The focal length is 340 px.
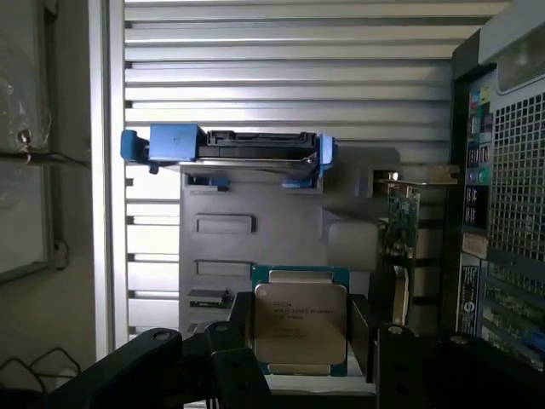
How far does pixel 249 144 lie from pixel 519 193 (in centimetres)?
20.1

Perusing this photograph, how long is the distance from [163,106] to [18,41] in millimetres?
1071

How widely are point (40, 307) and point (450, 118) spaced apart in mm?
1448

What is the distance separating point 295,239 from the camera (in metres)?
0.335

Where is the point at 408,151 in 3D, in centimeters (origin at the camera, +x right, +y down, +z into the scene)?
(13.6, -5.7, 33.3)

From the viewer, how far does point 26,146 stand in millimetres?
533

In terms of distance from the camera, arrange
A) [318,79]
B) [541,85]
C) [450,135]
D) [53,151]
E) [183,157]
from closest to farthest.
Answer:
[183,157] < [541,85] < [450,135] < [318,79] < [53,151]

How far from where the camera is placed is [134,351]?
8.7 cm

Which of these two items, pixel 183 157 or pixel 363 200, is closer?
pixel 183 157

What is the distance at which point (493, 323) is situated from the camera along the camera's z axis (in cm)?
29.9

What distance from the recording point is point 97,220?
0.350 m

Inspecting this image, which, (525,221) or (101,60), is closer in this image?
(525,221)

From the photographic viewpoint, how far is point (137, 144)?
0.182 metres

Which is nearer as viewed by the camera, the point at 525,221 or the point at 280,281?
the point at 280,281

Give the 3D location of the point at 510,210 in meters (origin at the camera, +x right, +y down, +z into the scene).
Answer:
(0.179, 0.002, 0.249)

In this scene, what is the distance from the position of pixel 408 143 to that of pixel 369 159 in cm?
4.3

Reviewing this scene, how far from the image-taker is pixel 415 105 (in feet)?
1.081

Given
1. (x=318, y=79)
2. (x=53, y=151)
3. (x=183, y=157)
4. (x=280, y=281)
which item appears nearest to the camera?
(x=280, y=281)

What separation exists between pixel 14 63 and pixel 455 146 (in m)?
1.275

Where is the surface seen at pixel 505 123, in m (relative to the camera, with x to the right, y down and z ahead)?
(0.180, -0.066, 0.256)

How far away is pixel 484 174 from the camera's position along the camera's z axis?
11.15 inches

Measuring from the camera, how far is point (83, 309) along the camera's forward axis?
3.993 ft

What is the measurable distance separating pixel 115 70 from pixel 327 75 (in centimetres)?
21.7
